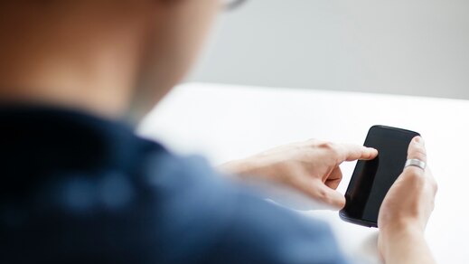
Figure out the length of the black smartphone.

12.3cm

